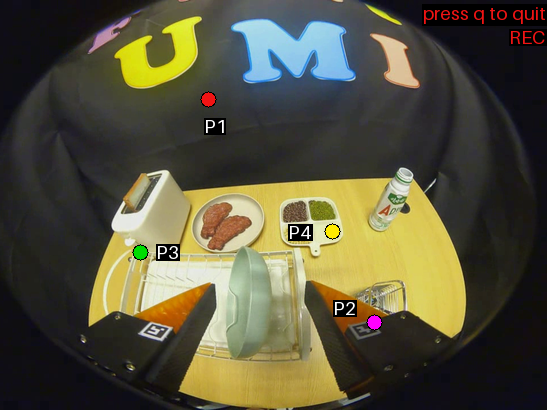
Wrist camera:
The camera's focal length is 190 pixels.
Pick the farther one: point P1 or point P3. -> Point P1
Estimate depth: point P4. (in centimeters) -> 44.1 centimetres
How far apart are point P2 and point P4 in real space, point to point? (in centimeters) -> 38.5 centimetres
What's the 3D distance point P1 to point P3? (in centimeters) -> 50.6 centimetres
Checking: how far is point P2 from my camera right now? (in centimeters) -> 6.7 centimetres
